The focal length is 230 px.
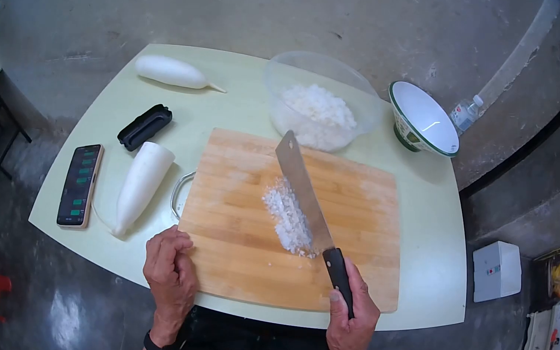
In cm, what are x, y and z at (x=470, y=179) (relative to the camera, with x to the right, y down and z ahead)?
(78.4, -0.1, 69.3)

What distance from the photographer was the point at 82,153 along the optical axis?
321 millimetres

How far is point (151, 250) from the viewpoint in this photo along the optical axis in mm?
248

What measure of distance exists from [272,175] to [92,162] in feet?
1.107

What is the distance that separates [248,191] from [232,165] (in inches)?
2.15

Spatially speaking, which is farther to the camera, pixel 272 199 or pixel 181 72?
pixel 181 72

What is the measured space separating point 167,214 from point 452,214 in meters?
0.635

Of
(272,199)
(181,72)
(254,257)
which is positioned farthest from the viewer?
(181,72)

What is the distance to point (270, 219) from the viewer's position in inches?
13.28

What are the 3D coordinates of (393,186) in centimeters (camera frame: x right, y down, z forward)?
(23.1, 2.0, 42.3)

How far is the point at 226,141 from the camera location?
1.297 feet

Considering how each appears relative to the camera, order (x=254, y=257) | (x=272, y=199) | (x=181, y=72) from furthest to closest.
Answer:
(x=181, y=72)
(x=272, y=199)
(x=254, y=257)

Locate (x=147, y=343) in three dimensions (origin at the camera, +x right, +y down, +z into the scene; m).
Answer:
(-0.185, 0.234, 0.215)

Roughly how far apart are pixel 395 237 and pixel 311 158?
0.215 meters

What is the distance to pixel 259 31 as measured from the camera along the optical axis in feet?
1.622

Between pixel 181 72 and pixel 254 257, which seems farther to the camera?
pixel 181 72

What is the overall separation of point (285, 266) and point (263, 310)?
7.4 centimetres

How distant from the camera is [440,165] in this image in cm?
53.1

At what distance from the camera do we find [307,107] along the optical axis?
416 millimetres

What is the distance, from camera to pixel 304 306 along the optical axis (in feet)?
0.947

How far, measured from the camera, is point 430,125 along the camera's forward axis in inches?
20.89

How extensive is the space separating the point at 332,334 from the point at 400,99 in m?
0.584
